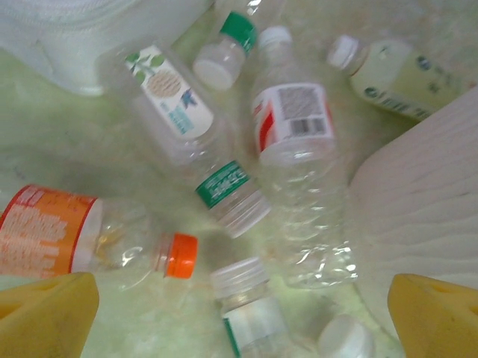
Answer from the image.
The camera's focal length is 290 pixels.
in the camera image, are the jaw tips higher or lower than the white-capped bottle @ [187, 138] Lower.
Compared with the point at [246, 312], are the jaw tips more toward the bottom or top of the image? Top.
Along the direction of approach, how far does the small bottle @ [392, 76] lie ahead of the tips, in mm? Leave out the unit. 251
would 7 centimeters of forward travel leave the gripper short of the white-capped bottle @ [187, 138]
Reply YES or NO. YES.
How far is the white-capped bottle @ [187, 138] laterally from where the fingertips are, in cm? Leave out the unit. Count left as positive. +4
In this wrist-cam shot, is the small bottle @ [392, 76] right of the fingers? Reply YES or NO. YES.
